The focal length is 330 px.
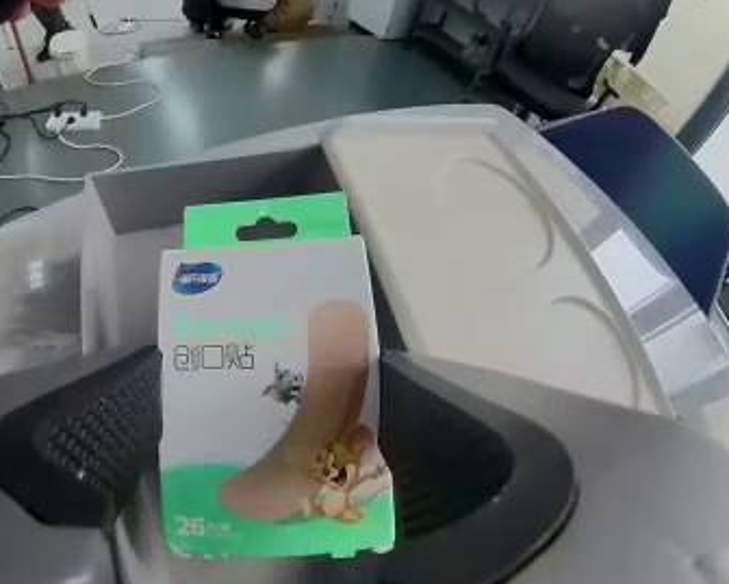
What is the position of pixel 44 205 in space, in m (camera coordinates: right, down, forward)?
(-1.129, -0.240, 0.788)

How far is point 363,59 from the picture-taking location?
1811 millimetres

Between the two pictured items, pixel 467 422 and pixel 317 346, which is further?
pixel 317 346

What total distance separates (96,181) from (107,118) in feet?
4.973

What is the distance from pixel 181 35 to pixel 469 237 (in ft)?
9.291

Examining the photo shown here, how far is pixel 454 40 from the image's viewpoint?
1.941m

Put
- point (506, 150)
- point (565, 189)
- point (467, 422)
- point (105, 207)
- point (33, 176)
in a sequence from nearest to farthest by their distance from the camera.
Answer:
point (467, 422), point (105, 207), point (506, 150), point (565, 189), point (33, 176)

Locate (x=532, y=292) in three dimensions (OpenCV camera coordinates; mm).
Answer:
(87, 3, 173)

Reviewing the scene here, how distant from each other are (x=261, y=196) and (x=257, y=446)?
0.148 metres

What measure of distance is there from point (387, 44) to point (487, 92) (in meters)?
0.813

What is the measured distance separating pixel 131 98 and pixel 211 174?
1.622 meters

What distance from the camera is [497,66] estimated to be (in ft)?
4.417

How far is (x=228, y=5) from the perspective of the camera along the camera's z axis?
1421 mm

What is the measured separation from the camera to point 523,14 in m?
1.553

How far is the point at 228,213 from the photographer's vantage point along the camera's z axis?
0.106 metres

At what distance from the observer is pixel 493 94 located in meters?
1.929

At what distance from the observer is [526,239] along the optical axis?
0.622 feet

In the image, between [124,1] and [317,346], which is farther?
[124,1]

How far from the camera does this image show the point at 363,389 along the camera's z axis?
0.326 feet

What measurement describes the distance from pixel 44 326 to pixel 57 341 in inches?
0.53

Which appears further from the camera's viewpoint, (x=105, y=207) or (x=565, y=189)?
(x=565, y=189)

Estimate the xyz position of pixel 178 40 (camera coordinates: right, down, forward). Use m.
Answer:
(-1.249, -1.738, 1.581)

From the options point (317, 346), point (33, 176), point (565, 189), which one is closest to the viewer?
point (317, 346)
